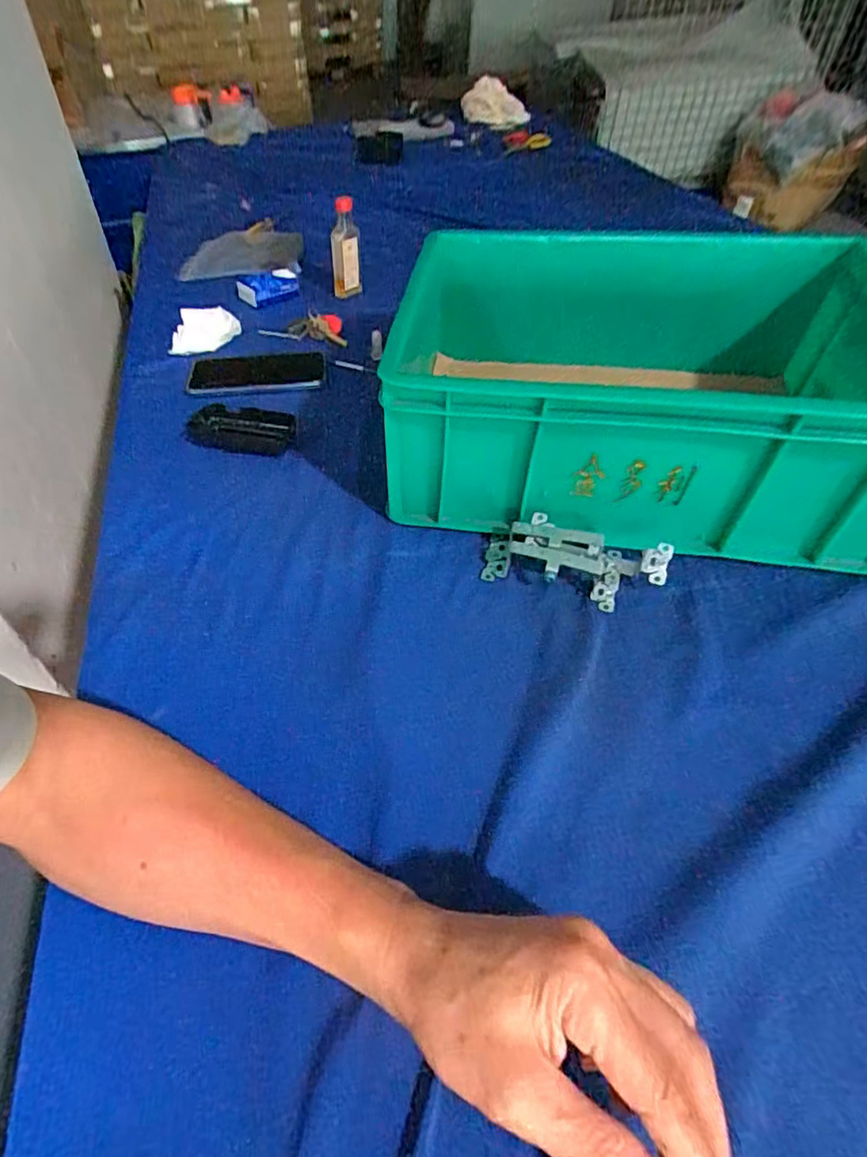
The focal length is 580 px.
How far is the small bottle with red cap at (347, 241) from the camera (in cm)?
82.5
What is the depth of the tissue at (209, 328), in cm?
75.1
